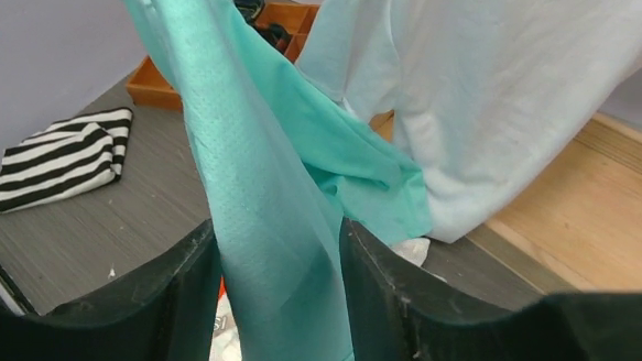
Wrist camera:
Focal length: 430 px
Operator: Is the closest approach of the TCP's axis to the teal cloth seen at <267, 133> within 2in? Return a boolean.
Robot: true
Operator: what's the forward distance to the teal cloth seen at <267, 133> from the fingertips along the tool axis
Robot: Approximately 10mm.
